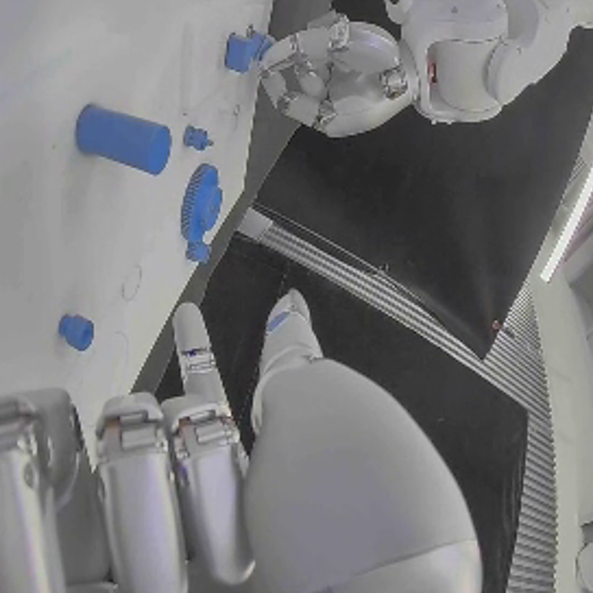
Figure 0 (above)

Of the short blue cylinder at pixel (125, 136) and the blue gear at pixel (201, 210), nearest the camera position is the short blue cylinder.
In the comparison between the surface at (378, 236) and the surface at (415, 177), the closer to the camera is the surface at (415, 177).
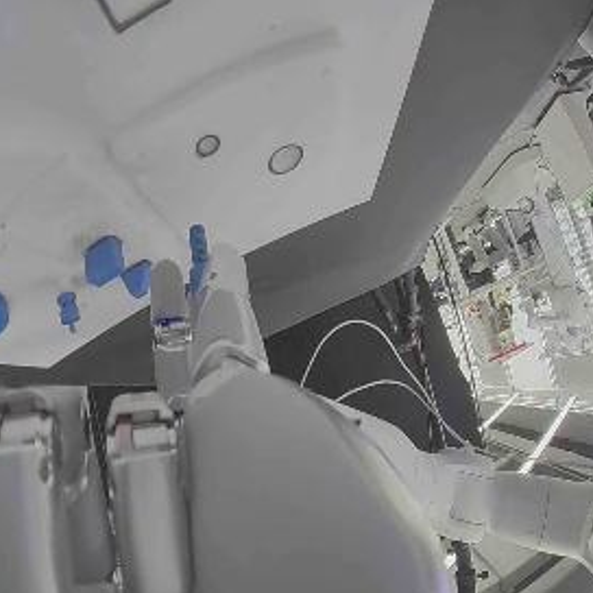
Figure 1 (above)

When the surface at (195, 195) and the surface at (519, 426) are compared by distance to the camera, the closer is the surface at (195, 195).
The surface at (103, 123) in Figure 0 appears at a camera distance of 9.6 cm.
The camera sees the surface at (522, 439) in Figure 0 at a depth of 99.9 cm.
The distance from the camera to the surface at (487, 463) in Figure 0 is 90.0 cm.
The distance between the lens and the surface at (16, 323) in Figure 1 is 17.6 cm.
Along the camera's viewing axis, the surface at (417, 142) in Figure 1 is 22.6 cm out.
